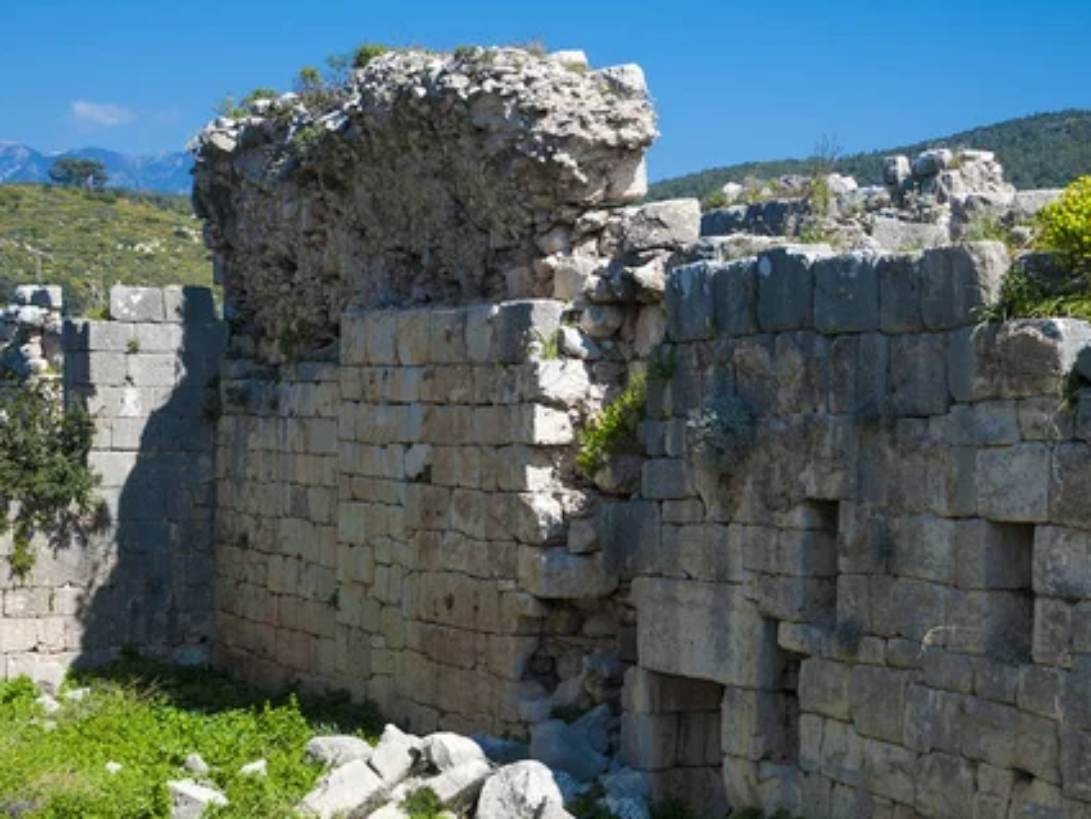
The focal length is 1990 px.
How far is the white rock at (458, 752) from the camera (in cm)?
1207.0
